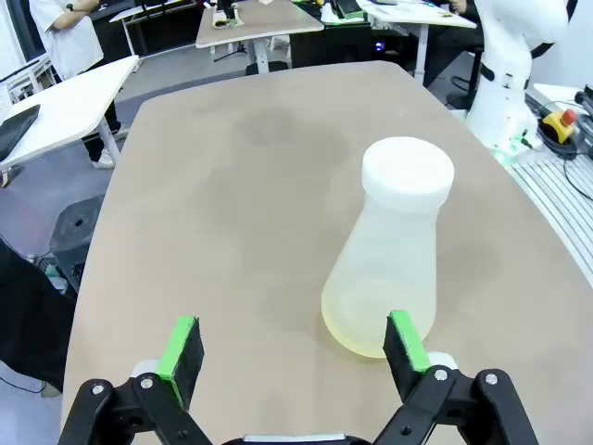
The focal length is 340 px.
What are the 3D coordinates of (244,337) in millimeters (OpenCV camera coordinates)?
(-47, 99, 293)

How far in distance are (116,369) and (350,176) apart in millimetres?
358

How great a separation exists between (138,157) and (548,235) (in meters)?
0.625

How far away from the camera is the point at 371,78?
0.646m

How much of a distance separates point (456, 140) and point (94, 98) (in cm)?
89.9

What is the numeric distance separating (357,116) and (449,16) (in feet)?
5.282

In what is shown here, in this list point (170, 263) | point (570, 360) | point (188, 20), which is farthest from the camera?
point (188, 20)

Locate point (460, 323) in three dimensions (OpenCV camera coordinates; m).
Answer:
(0.156, 0.089, 0.282)

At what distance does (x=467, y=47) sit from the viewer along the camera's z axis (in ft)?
5.846

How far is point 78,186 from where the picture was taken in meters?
1.981

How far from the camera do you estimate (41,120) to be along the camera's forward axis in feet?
2.446

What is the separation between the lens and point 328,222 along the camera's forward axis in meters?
0.381

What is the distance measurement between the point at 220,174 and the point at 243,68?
10.234 feet

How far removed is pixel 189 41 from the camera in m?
3.950

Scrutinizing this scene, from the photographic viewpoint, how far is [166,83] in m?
3.125

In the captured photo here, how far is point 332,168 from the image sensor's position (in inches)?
17.67

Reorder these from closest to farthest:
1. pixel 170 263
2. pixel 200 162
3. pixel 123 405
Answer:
pixel 123 405 < pixel 170 263 < pixel 200 162

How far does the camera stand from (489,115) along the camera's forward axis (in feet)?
2.030

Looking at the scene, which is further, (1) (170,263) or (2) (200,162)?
(2) (200,162)

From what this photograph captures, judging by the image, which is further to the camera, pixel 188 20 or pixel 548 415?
pixel 188 20

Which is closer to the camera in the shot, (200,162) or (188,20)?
(200,162)

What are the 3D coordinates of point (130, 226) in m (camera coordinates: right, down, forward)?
(-0.216, -0.003, 0.404)

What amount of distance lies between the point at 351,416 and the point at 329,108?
0.484 metres
